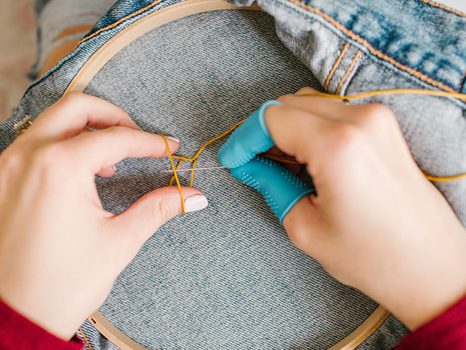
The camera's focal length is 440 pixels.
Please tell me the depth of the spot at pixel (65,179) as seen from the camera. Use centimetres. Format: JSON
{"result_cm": 18.5}
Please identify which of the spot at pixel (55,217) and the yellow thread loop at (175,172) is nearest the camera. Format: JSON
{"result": "spot at pixel (55,217)"}
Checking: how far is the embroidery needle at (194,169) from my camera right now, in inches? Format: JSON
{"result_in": 8.7}
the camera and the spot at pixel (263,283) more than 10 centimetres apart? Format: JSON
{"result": true}
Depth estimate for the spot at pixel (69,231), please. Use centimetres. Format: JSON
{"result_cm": 18.4}
